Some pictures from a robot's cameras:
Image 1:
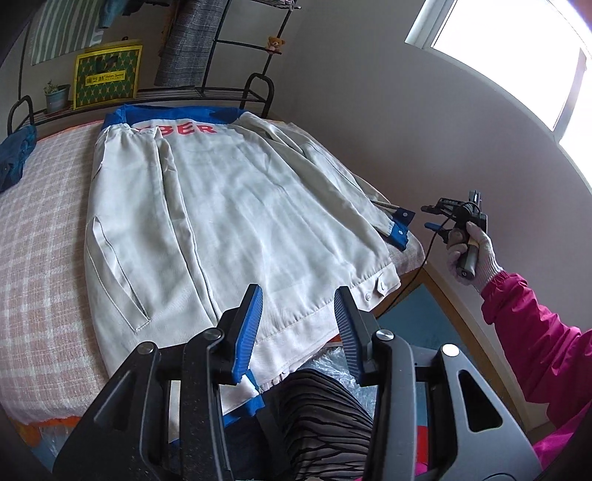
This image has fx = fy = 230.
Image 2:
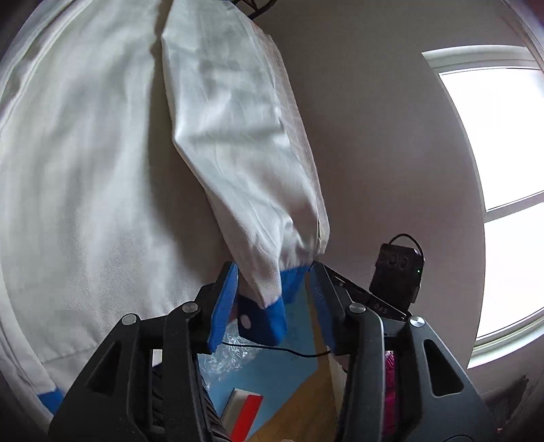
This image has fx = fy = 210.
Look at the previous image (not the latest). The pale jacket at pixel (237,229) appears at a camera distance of 0.308 metres.
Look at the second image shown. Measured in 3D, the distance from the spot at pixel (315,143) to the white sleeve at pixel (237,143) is 0.933 metres.
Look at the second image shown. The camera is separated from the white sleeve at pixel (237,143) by 0.221 metres.
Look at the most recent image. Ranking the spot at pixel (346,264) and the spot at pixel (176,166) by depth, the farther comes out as the spot at pixel (346,264).
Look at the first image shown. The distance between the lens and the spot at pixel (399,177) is 1.096 metres.
